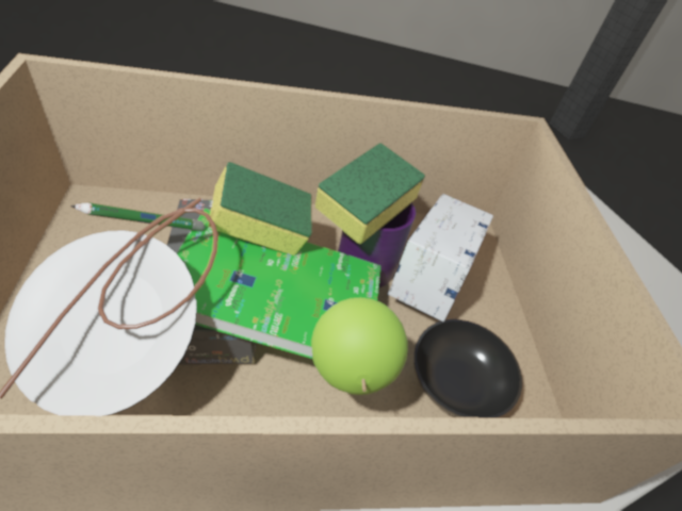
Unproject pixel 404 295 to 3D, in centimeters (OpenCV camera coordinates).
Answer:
(7.1, 4.4, 51.7)

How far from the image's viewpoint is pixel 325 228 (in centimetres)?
63.1

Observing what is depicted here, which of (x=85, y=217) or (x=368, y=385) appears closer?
(x=368, y=385)

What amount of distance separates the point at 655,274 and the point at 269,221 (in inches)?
22.75

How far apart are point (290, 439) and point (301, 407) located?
0.603 ft

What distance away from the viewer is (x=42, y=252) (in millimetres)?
539

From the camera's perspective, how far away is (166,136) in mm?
571

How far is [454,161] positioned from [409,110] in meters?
0.102

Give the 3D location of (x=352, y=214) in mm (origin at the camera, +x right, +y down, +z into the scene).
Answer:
(11, -40, 460)

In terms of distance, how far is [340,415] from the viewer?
1.502ft

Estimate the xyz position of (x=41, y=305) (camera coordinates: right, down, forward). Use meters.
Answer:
(-0.246, 0.041, 0.392)

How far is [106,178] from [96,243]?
24.7cm

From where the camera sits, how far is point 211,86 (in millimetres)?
525

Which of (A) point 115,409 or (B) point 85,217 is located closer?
(A) point 115,409

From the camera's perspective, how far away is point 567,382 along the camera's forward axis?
1.586ft

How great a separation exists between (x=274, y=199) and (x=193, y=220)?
0.270 feet

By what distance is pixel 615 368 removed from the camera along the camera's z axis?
41.6 cm

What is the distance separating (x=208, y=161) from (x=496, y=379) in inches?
17.04

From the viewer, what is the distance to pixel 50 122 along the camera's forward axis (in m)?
0.552

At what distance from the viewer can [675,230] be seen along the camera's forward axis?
7.453 ft
